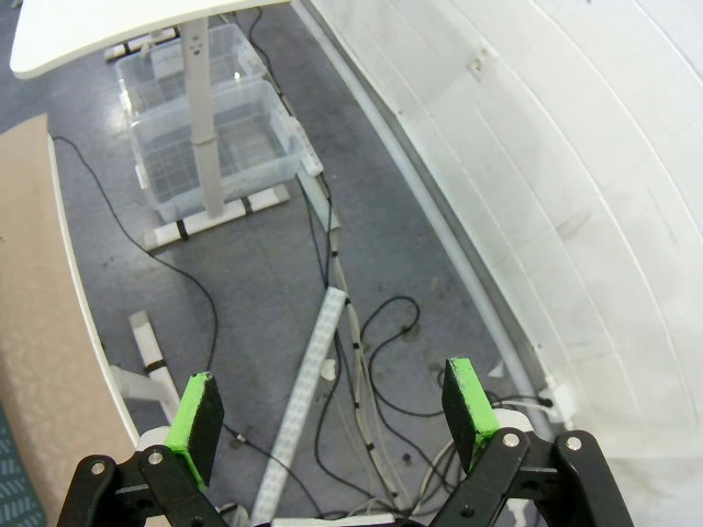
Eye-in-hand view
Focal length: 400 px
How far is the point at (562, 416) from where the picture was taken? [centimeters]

115.9cm

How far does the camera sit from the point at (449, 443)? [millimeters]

1193mm

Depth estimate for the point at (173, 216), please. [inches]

45.9in

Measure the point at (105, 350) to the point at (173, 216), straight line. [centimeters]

47.4cm

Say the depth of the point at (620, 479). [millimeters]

894mm

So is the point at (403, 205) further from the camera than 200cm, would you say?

no

